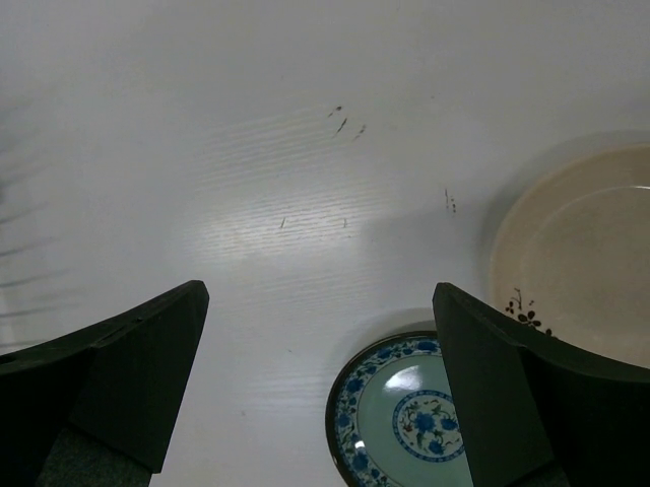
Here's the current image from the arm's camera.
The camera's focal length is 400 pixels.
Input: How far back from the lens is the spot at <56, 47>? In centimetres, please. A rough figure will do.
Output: Around 32 centimetres.
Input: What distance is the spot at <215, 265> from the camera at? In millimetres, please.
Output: It's about 310 millimetres away.
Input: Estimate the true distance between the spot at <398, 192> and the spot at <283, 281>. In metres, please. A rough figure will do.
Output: My estimate is 0.11 metres.
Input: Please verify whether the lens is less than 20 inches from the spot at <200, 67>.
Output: yes
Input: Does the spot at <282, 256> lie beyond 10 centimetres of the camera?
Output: yes
